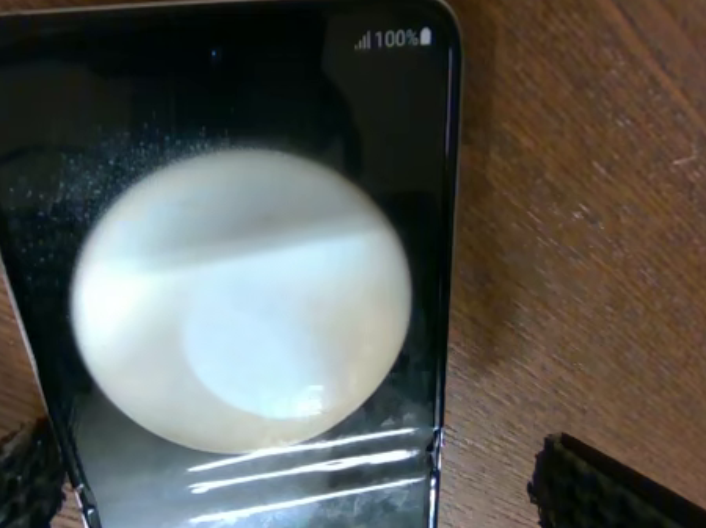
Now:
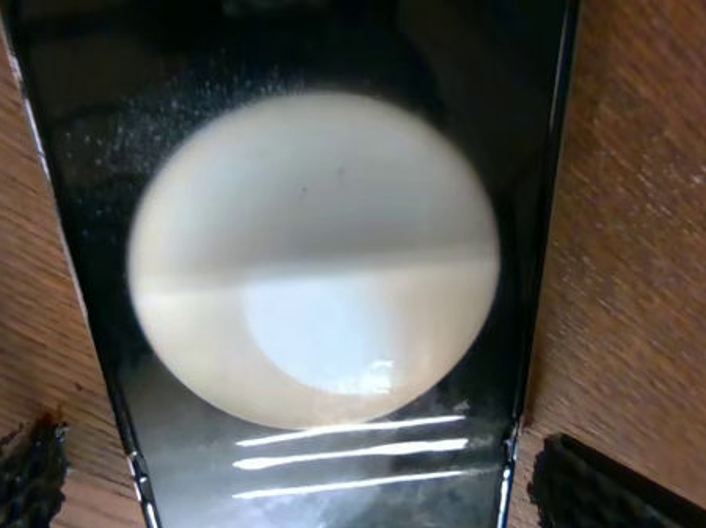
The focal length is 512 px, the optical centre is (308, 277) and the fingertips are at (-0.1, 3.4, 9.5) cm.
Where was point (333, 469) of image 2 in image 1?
[273, 488]
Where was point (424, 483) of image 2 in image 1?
[359, 496]
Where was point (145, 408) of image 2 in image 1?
[90, 442]
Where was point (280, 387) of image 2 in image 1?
[219, 414]
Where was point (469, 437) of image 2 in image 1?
[397, 451]
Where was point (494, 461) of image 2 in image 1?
[421, 471]
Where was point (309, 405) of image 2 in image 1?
[248, 429]
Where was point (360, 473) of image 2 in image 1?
[299, 492]
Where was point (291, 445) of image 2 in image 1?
[232, 469]
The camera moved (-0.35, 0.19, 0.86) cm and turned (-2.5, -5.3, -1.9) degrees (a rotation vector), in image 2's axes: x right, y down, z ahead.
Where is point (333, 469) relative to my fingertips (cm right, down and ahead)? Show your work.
Same point in image 1: (273, 488)
Lens distortion: small
Corrected for the turn = (273, 488) rotated by (2.5, 5.3, 1.9) degrees = (314, 461)
Shift in x = 314 - 333 = -19 px
Pixels from centre = 314 - 308 = 6 px
Depth = (focal length * move right - pixels from centre * move ahead) / shift = (512 * (-0.35) - 6 * 0.86) / (-19) = (-179.2 - 5.16) / (-19) = -184.36 / (-19) = 9.7 cm
Right of the camera = (x - centre x) * depth / focal length = (333 - 308) * 9.7 / 512 = 0.5 cm
Down from the camera = (y - centre y) * depth / focal length = (469 - 277) * 9.7 / 512 = 3.6 cm
From the fingertips = (right, down, depth) - fingertips = (0.5, 3.6, 9.7) - (-0.1, 3.4, 9.5) = (0.6, 0.2, 0.2) cm
If I closed now, would that point be between the fingertips? yes
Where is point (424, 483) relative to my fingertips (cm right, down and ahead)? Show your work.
Same point in image 1: (359, 496)
Lens distortion: small
Corrected for the turn = (359, 496) rotated by (2.5, 5.3, 1.9) degrees = (399, 475)
Shift in x = 399 - 424 = -25 px
Pixels from centre = 399 - 308 = 91 px
Depth = (focal length * move right - pixels from centre * move ahead) / shift = (512 * (-0.35) - 91 * 0.86) / (-25) = (-179.2 - 78.26) / (-25) = -257.46 / (-25) = 10.3 cm
Right of the camera = (x - centre x) * depth / focal length = (424 - 308) * 10.3 / 512 = 2.3 cm
Down from the camera = (y - centre y) * depth / focal length = (483 - 277) * 10.3 / 512 = 4.1 cm
From the fingertips = (right, down, depth) - fingertips = (2.3, 4.1, 10.3) - (-0.1, 3.4, 9.5) = (2.4, 0.7, 0.8) cm
If I closed now, would that point be between the fingertips? maybe
